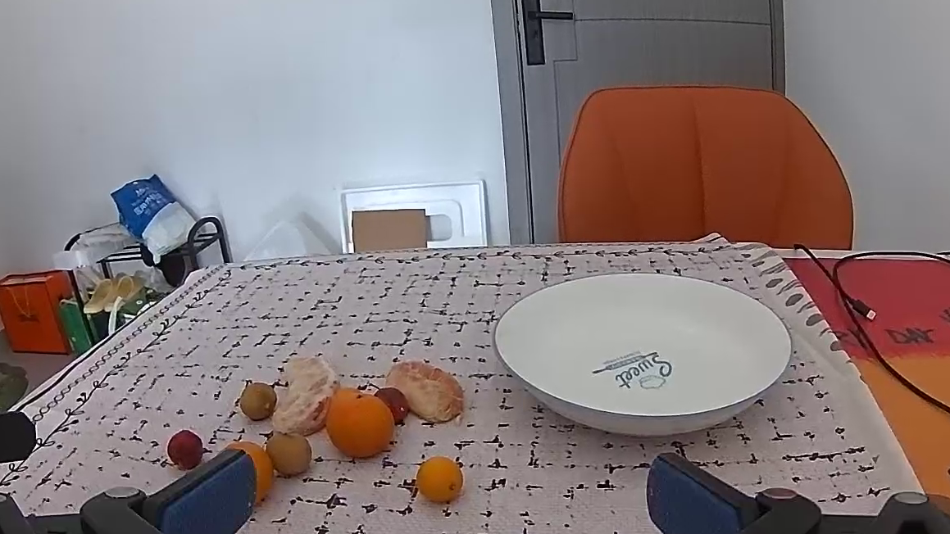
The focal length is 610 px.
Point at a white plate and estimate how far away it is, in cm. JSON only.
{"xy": [625, 354], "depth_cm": 43.7}
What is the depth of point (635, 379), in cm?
40.5
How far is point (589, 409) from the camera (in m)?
0.325
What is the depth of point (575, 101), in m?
1.728
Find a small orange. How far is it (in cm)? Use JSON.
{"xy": [360, 424], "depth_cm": 35.7}
